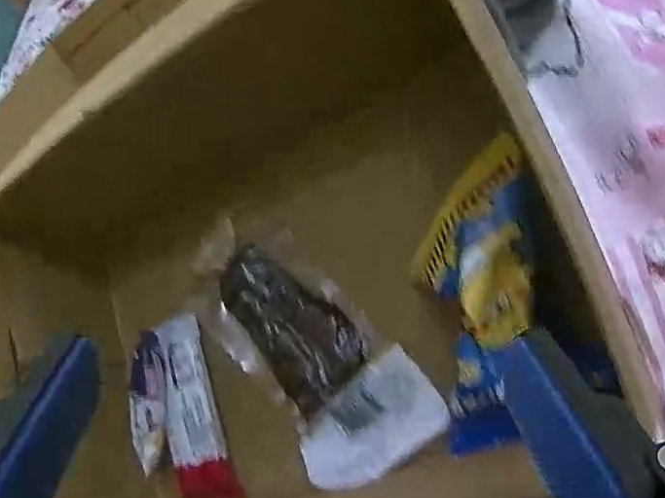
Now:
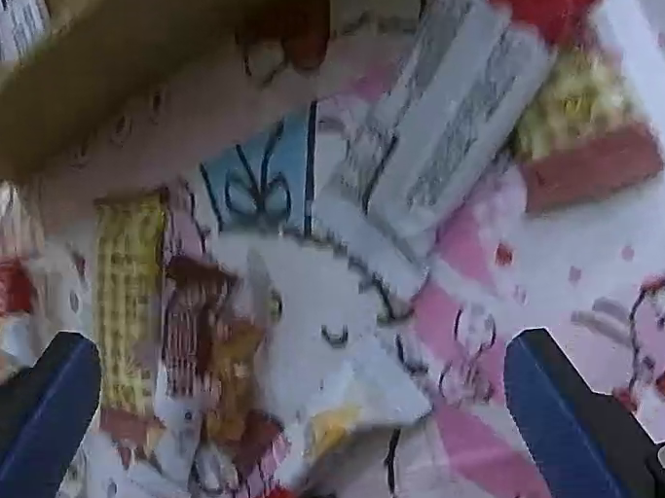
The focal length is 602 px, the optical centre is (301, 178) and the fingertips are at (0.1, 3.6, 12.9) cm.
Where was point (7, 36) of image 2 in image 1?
[175, 412]
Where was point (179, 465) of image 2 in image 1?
out of view
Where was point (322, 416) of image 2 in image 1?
out of view
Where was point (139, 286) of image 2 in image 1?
out of view
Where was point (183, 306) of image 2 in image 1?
out of view
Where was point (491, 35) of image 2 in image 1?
out of view
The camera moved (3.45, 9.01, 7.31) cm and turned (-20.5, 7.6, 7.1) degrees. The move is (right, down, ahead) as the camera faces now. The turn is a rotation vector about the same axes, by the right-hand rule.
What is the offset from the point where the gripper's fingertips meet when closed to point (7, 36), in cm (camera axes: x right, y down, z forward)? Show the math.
In image 1: (175, 412)
Lens distortion: too large to triangulate
Estimated depth ≈ 24.9 cm
Right of the camera ≈ -13.6 cm
Down from the camera ≈ -6.6 cm
From the fingertips = (right, down, depth) − fingertips = (-13.6, -6.6, 24.9) − (0.1, 3.6, 12.9) = (-13.7, -10.2, 12.0) cm
Between the fingers? no
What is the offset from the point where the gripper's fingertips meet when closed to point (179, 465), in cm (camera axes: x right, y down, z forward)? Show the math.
In image 1: out of view, so can't triangulate
Estimated depth ≈ 19.2 cm
Right of the camera ≈ -4.3 cm
Down from the camera ≈ 10.1 cm
From the fingertips = (right, down, depth) − fingertips = (-4.3, 10.1, 19.2) − (0.1, 3.6, 12.9) = (-4.4, 6.5, 6.3) cm
Between the fingers? no
